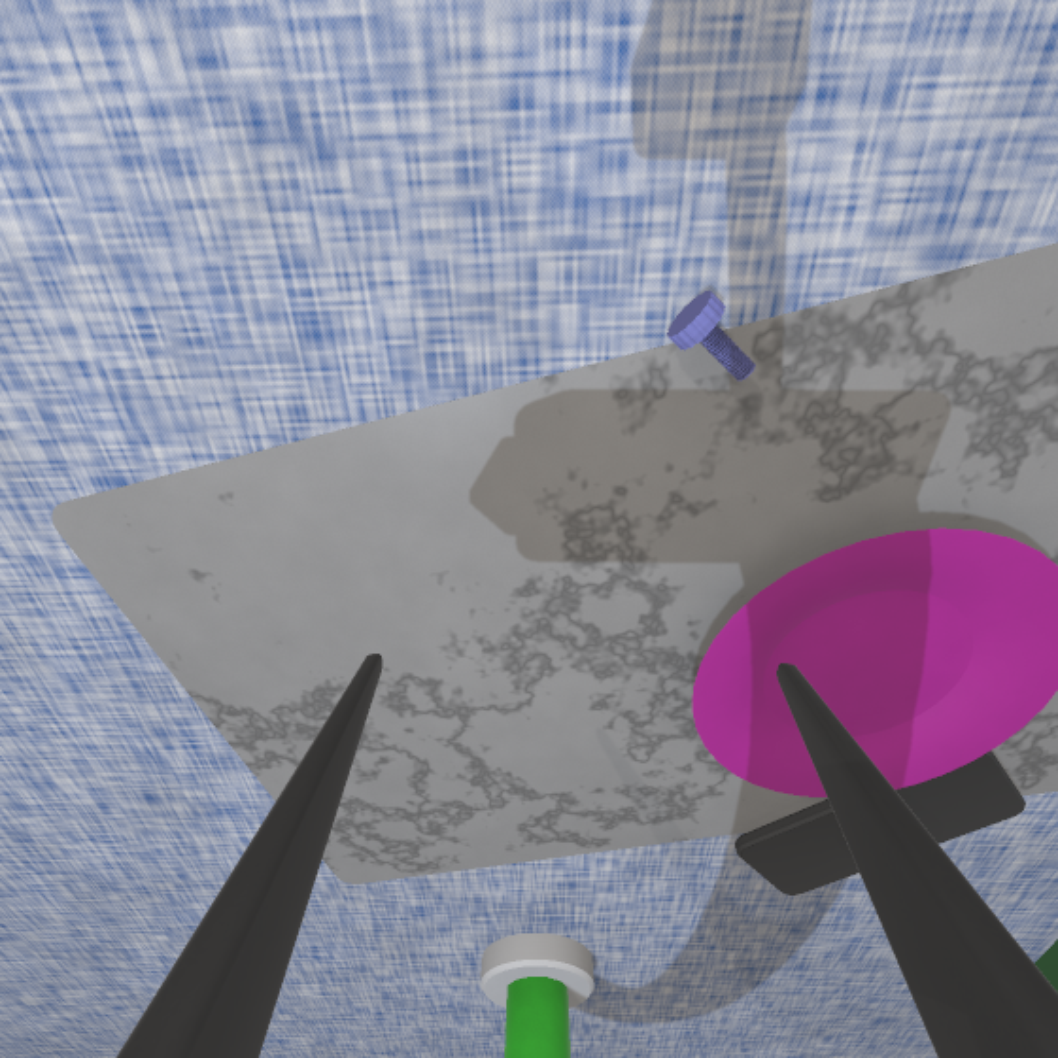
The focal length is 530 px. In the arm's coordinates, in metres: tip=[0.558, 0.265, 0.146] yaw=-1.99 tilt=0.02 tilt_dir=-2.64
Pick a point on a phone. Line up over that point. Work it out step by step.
Phone: pixel (822, 851)
Where the gripper would land: (562, 501)
Error right in the picture ≈ 0.172 m
Error up in the picture ≈ -0.245 m
Picture right, in the arm's axes = (cos(yaw), sin(yaw)) = (cos(-1.99), sin(-1.99)) = (-0.407, -0.913)
Picture up, in the arm's axes = (-sin(yaw), cos(yaw)) = (0.913, -0.407)
Move = error right × picture right + error up × picture up = 0.172 × (-0.407, -0.913) + (-0.245) × (0.913, -0.407) = (-0.294, -0.057) m
New position = tip + move = (0.558, 0.265) + (-0.294, -0.057) = (0.264, 0.208) m
Distance to move = √((-0.294)² + (-0.057)²) = 0.299 m
Lined up before the move (within 0.02 m)? 0.299 ≥ 0.02, so no
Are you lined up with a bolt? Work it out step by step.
Bolt: pixel (703, 329)
Where the gripper would land: (562, 501)
Error right in the picture ≈ 0.043 m
Error up in the picture ≈ 0.072 m
Picture right, in the arm's axes = (cos(yaw), sin(yaw)) = (cos(-1.99), sin(-1.99)) = (-0.407, -0.913)
Picture up, in the arm's axes = (-sin(yaw), cos(yaw)) = (0.913, -0.407)
Move = error right × picture right + error up × picture up = 0.043 × (-0.407, -0.913) + 0.072 × (0.913, -0.407) = (0.048, -0.069) m
New position = tip + move = (0.558, 0.265) + (0.048, -0.069) = (0.606, 0.196) m
Distance to move = √(0.048² + (-0.069)²) = 0.084 m
Lined up (within 0.02 m)? 0.084 ≥ 0.02, so no
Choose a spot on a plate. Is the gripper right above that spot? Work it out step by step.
Plate: pixel (887, 656)
Where the gripper would land: (562, 501)
Error right in the picture ≈ 0.162 m
Error up in the picture ≈ -0.083 m
Picture right, in the arm's axes = (cos(yaw), sin(yaw)) = (cos(-1.99), sin(-1.99)) = (-0.407, -0.913)
Picture up, in the arm's axes = (-sin(yaw), cos(yaw)) = (0.913, -0.407)
Move = error right × picture right + error up × picture up = 0.162 × (-0.407, -0.913) + (-0.083) × (0.913, -0.407) = (-0.142, -0.114) m
New position = tip + move = (0.558, 0.265) + (-0.142, -0.114) = (0.416, 0.151) m
Distance to move = √((-0.142)² + (-0.114)²) = 0.182 m
Lined up (within 0.02 m)? 0.182 ≥ 0.02, so no
